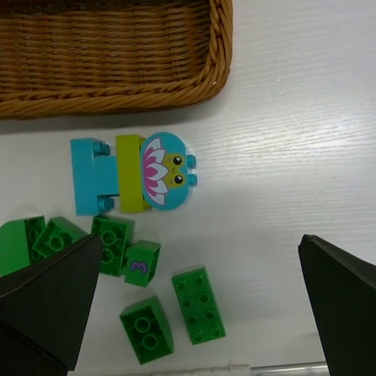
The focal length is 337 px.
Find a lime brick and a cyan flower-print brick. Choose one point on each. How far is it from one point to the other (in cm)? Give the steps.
Lime brick: pixel (129, 173), depth ≈ 27.1 cm
Cyan flower-print brick: pixel (169, 170), depth ≈ 26.9 cm
Difference in the image plane ≈ 3.3 cm
Depth difference = 27.1 − 26.9 = 0.2 cm
Distance = √(difference in the image plane² + depth difference²) = √(3.3² + 0.2²) = 3.3 cm
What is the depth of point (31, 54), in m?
0.30
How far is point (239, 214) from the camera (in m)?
0.30
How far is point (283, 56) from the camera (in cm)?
28.9
